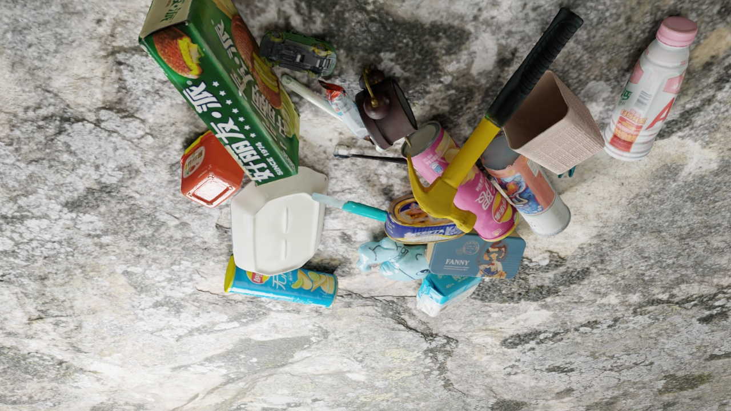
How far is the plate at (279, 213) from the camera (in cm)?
86.4
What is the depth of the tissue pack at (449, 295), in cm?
102.7
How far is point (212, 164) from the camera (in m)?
0.710
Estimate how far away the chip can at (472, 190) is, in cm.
78.0
